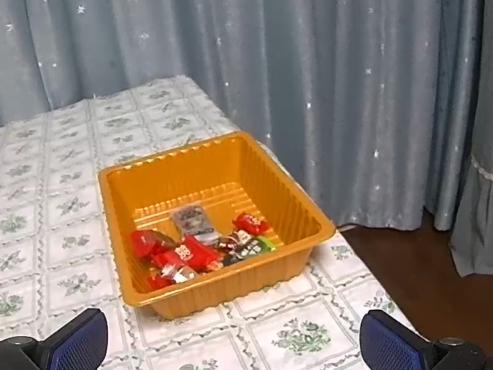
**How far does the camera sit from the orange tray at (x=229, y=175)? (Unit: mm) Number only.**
669

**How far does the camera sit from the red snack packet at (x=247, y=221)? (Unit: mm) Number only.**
564

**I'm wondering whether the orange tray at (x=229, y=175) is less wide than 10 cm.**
no

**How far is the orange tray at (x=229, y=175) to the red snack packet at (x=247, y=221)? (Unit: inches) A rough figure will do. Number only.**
5

